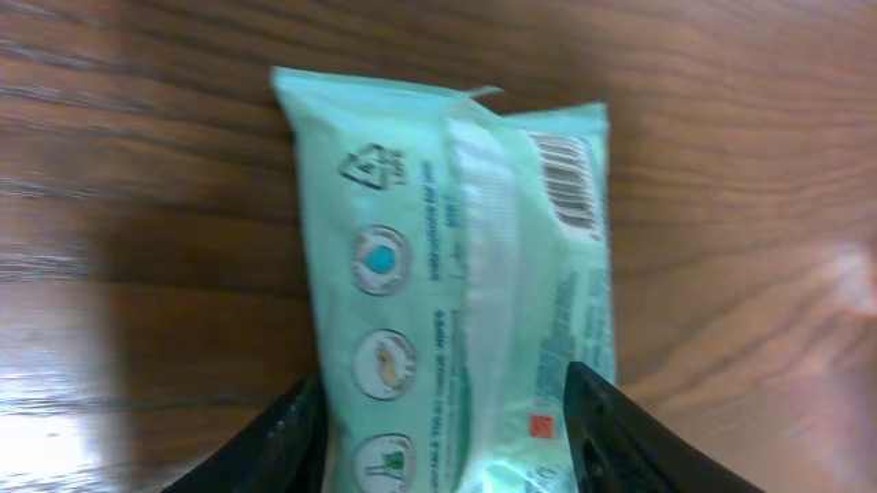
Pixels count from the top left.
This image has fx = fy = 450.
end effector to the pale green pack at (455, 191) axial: 0.4 in
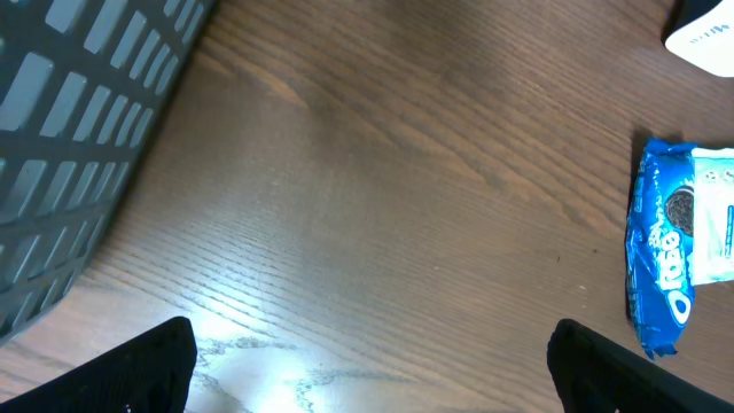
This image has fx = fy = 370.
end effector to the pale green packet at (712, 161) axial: 10.1 in
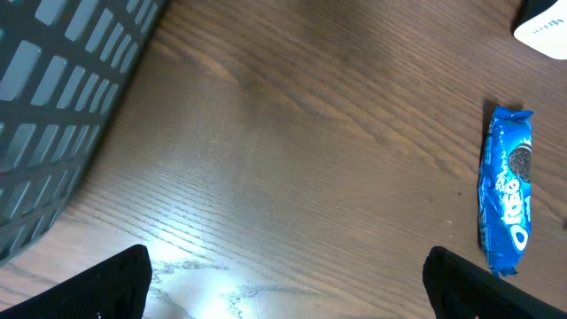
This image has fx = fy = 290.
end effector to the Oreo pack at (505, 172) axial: 8.7 in
